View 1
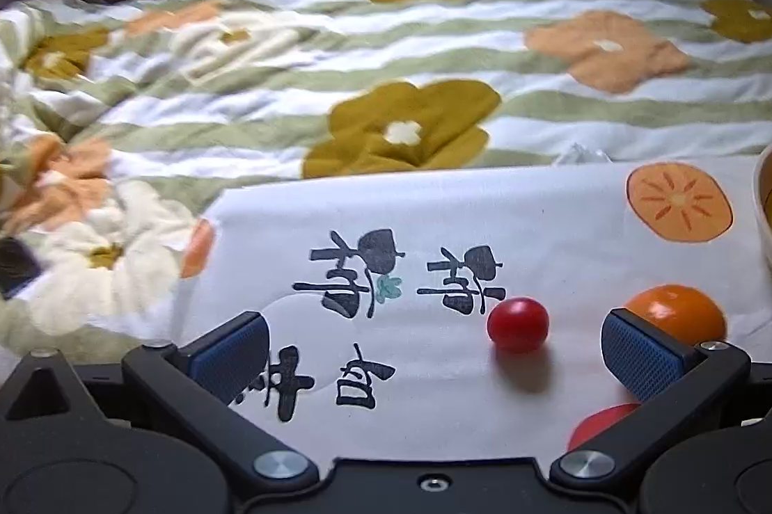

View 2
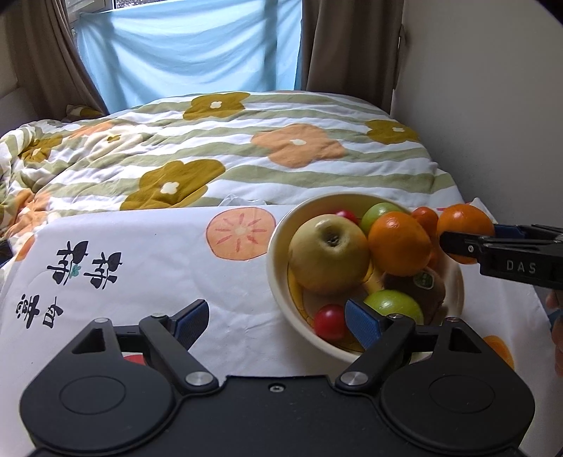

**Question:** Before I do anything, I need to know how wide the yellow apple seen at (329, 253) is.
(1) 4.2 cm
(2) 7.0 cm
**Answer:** (2)

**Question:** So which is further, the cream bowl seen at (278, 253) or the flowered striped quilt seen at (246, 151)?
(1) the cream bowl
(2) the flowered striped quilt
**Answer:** (2)

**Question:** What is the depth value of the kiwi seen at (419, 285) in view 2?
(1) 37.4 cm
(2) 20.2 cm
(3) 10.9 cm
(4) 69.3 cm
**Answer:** (2)

